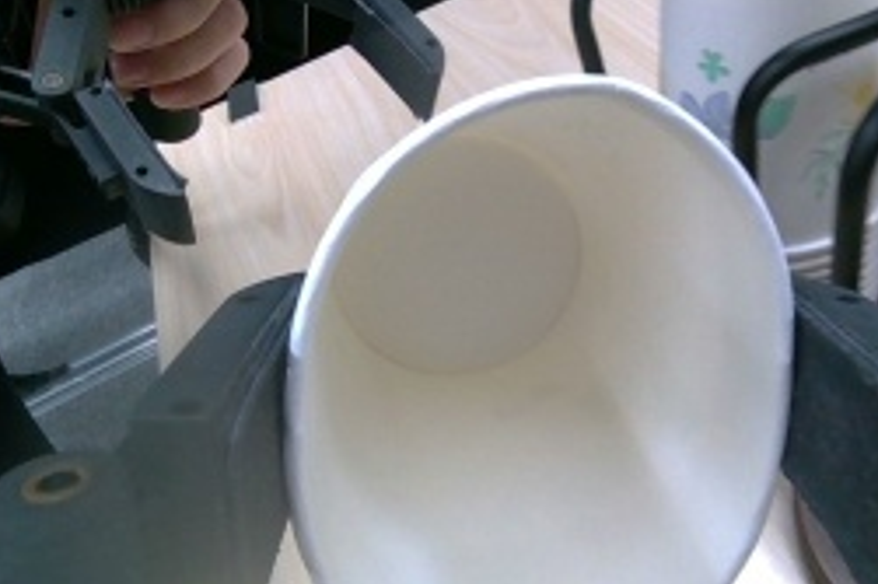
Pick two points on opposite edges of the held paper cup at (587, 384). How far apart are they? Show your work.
True size ≈ 6.0 cm
Opposite edges: (288, 384), (788, 384)
Size in the image = 788 - 288 = 500 px
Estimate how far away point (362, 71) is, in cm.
48.2
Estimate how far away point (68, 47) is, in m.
0.190
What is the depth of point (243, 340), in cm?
8.3
